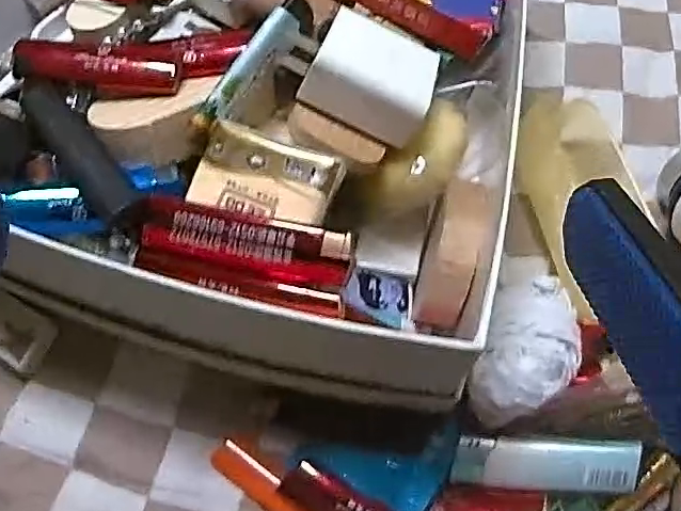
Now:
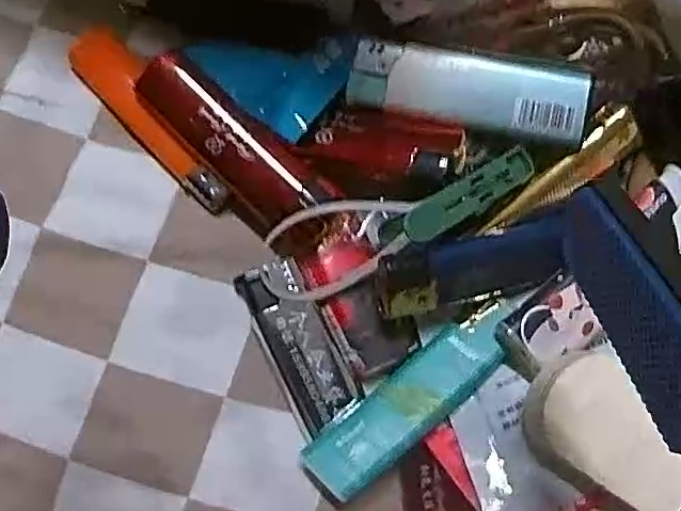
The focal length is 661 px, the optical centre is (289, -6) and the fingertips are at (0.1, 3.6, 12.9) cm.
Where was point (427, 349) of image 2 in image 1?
out of view
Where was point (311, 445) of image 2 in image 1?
out of view
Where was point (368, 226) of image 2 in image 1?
out of view
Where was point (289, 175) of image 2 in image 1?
out of view
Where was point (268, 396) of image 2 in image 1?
out of view
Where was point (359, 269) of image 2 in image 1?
out of view
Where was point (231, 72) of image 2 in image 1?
[356, 470]
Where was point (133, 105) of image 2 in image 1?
[274, 496]
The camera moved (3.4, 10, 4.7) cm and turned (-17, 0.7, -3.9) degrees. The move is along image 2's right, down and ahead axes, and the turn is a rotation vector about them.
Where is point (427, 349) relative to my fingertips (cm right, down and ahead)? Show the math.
Same point in image 1: out of view, so can't triangulate
Depth by eye ≈ 17.8 cm
Right of the camera ≈ 4.2 cm
Down from the camera ≈ 10.9 cm
Offset = (right, down, depth) − fingertips = (4.2, 10.9, 17.8) − (0.1, 3.6, 12.9) = (4.1, 7.3, 4.9) cm
If I closed now, would that point be between the fingertips? no
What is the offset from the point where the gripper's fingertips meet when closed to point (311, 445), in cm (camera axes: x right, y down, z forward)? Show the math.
Same point in image 1: out of view, so can't triangulate
Depth by eye ≈ 16.2 cm
Right of the camera ≈ 0.6 cm
Down from the camera ≈ 13.4 cm
Offset = (right, down, depth) − fingertips = (0.6, 13.4, 16.2) − (0.1, 3.6, 12.9) = (0.5, 9.8, 3.3) cm
If I closed now, would that point be between the fingertips? no
